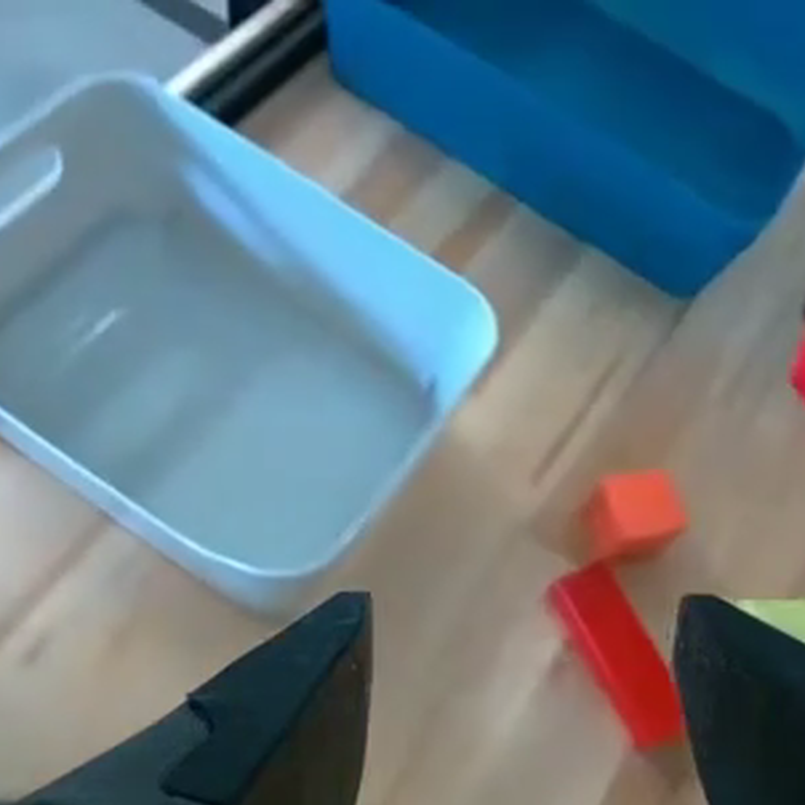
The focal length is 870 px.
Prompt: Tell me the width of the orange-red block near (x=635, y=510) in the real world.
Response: 1.7 inches.

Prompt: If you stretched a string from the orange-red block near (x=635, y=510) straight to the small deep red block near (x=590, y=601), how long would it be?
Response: 1.6 inches.

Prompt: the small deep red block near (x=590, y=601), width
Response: 1.1 inches.

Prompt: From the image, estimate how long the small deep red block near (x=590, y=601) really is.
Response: 3.0 inches.

